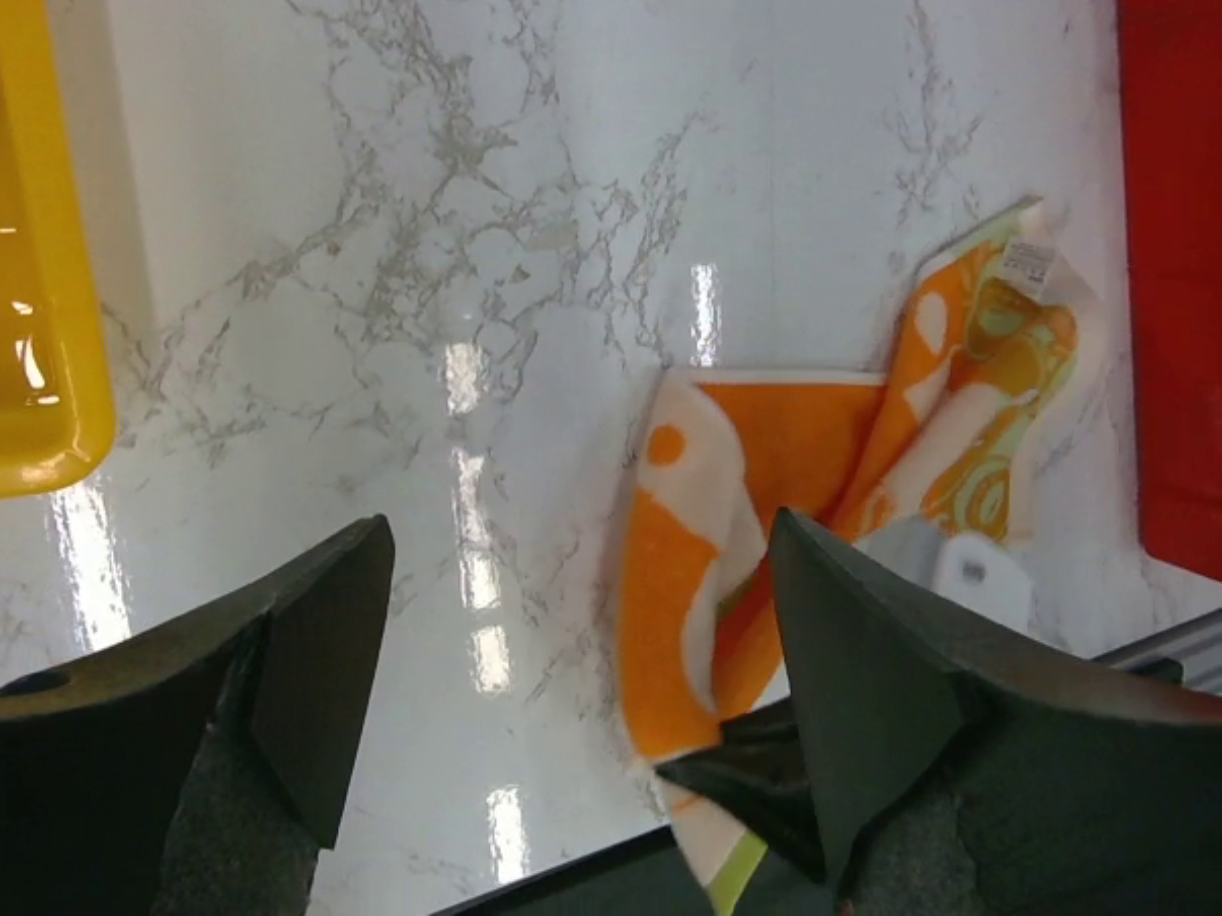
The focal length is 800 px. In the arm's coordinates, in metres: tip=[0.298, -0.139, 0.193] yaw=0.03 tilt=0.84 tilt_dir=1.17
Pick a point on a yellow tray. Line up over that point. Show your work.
Yellow tray: pixel (17, 379)
Going straight down, the gripper lands at: (383, 423)
Error right in the picture ≈ -0.118 m
Error up in the picture ≈ 0.022 m
Picture right, in the arm's axes = (cos(yaw), sin(yaw)) = (cos(0.03), sin(0.03)) = (1.000, 0.030)
Picture up, in the arm's axes = (-sin(yaw), cos(yaw)) = (-0.030, 1.000)
Move = error right * picture right + error up * picture up = -0.118 * (1.000, 0.030) + 0.022 * (-0.030, 1.000) = (-0.119, 0.018) m
Goal = tip + move = (0.298, -0.139) + (-0.119, 0.018) = (0.179, -0.121) m
Distance to move = sqrt((-0.119)^2 + 0.018^2) = 0.120 m
Lined up already (within 0.02 m)? 0.120 >= 0.02, so no
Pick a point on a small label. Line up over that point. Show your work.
Small label: pixel (1026, 262)
Going straight down, the gripper lands at: (383, 423)
Error right in the picture ≈ 0.362 m
Error up in the picture ≈ 0.073 m
Picture right, in the arm's axes = (cos(yaw), sin(yaw)) = (cos(0.03), sin(0.03)) = (1.000, 0.030)
Picture up, in the arm's axes = (-sin(yaw), cos(yaw)) = (-0.030, 1.000)
Move = error right * picture right + error up * picture up = 0.362 * (1.000, 0.030) + 0.073 * (-0.030, 1.000) = (0.360, 0.084) m
Goal = tip + move = (0.298, -0.139) + (0.360, 0.084) = (0.658, -0.055) m
Distance to move = sqrt(0.360^2 + 0.084^2) = 0.370 m
Lined up already (within 0.02 m)? 0.370 >= 0.02, so no
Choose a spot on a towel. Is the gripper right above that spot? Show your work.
Towel: pixel (931, 438)
Going straight down, the gripper lands at: (383, 423)
Error right in the picture ≈ 0.277 m
Error up in the picture ≈ -0.021 m
Picture right, in the arm's axes = (cos(yaw), sin(yaw)) = (cos(0.03), sin(0.03)) = (1.000, 0.030)
Picture up, in the arm's axes = (-sin(yaw), cos(yaw)) = (-0.030, 1.000)
Move = error right * picture right + error up * picture up = 0.277 * (1.000, 0.030) + (-0.021) * (-0.030, 1.000) = (0.278, -0.013) m
Goal = tip + move = (0.298, -0.139) + (0.278, -0.013) = (0.576, -0.152) m
Distance to move = sqrt(0.278^2 + (-0.013)^2) = 0.278 m
Lined up (within 0.02 m)? 0.278 >= 0.02, so no
